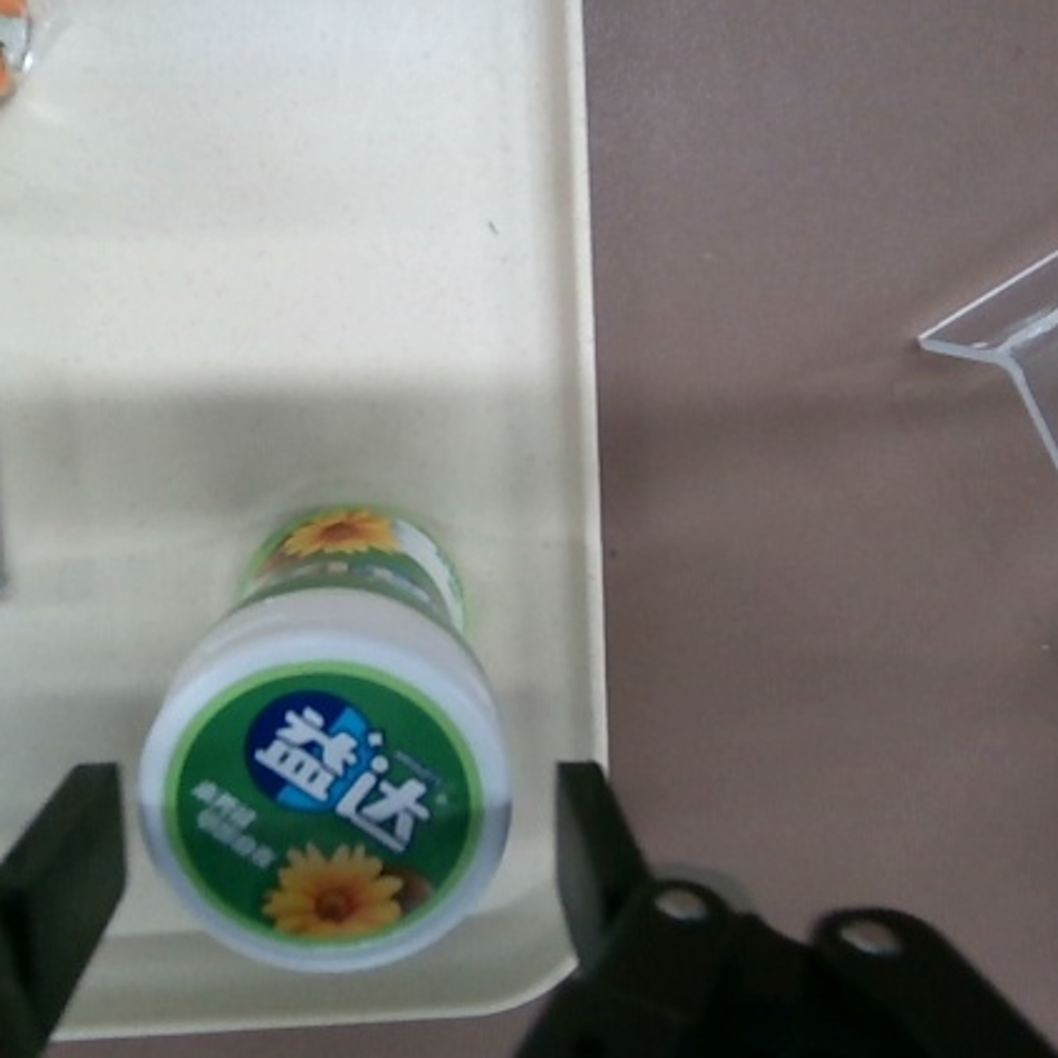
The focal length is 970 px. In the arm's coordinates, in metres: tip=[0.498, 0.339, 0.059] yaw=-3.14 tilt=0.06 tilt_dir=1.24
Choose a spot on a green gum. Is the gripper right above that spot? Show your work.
Green gum: at (326, 789)
Spot straight below the gripper: (345, 790)
Offset right in the image ~ -0.001 m
Offset up in the image ~ 0.010 m
Image right, in the arm's axes = (cos(yaw), sin(yaw)) = (cos(-3.14), sin(-3.14)) = (-1.000, -0.002)
Image up, in the arm's axes = (-sin(yaw), cos(yaw)) = (0.002, -1.000)
Move = offset right * image right + offset up * image up = -0.001 * (-1.000, -0.002) + 0.010 * (0.002, -1.000) = (0.001, -0.010) m
Goal = tip + move = (0.498, 0.339) + (0.001, -0.010) = (0.499, 0.329) m
Distance to move = sqrt(0.001**2 + (-0.010)**2) = 0.010 m
Lined up (within 0.02 m)? 0.010 < 0.02, so yes
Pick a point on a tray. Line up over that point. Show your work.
Tray: at (346, 233)
Spot straight below the gripper: (345, 790)
Offset right in the image ~ -0.002 m
Offset up in the image ~ 0.091 m
Image right, in the arm's axes = (cos(yaw), sin(yaw)) = (cos(-3.14), sin(-3.14)) = (-1.000, -0.002)
Image up, in the arm's axes = (-sin(yaw), cos(yaw)) = (0.002, -1.000)
Move = offset right * image right + offset up * image up = -0.002 * (-1.000, -0.002) + 0.091 * (0.002, -1.000) = (0.002, -0.091) m
Goal = tip + move = (0.498, 0.339) + (0.002, -0.091) = (0.500, 0.248) m
Distance to move = sqrt(0.002**2 + (-0.091)**2) = 0.091 m
Lined up to begin with (within 0.02 m)? 0.091 >= 0.02, so no
